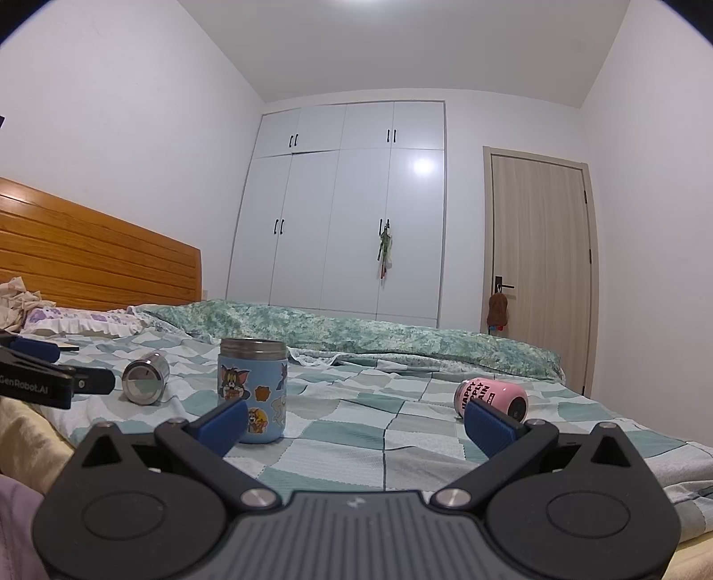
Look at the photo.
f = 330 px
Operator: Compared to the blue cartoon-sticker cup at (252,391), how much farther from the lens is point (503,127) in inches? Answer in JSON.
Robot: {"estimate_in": 74.1}
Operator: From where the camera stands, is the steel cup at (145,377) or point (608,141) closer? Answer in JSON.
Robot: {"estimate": "steel cup at (145,377)"}
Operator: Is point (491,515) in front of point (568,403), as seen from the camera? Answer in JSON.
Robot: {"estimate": true}
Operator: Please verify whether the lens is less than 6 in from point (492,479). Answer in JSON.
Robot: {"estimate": true}
